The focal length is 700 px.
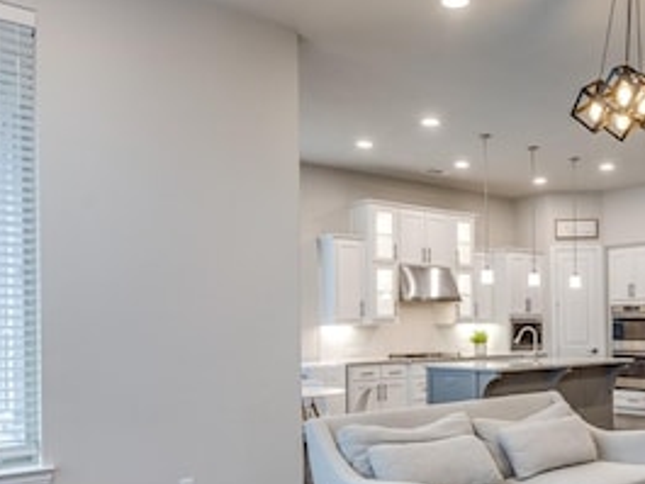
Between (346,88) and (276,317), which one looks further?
(346,88)

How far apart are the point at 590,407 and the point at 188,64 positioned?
4405 millimetres

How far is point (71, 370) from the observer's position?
4.00 metres

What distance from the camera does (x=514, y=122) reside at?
655 centimetres

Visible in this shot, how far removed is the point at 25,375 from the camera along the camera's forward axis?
13.0 feet

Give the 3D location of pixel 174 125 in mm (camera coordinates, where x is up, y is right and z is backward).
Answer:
(644, -787, -4423)

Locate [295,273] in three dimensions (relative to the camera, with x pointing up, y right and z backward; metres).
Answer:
(-0.22, -0.14, -4.70)

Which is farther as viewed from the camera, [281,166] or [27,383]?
[281,166]

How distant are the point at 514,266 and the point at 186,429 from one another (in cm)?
627

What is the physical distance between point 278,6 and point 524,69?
1867mm

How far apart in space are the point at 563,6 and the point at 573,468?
9.03 feet

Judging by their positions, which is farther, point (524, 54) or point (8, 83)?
point (524, 54)

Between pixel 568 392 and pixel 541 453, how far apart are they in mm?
2455

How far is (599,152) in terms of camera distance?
7.48 metres

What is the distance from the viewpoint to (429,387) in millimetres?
6153

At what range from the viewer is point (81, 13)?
4.28 metres

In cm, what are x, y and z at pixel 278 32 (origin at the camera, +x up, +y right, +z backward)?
(131, -22, -484)

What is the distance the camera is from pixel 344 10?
4.51m

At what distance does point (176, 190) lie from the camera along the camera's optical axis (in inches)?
173

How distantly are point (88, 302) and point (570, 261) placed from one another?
707cm

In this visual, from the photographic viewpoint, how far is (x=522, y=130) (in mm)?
6768

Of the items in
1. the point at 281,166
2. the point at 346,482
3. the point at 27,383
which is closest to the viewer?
the point at 346,482

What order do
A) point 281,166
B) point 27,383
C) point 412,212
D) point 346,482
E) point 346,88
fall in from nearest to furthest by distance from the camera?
point 346,482
point 27,383
point 281,166
point 346,88
point 412,212
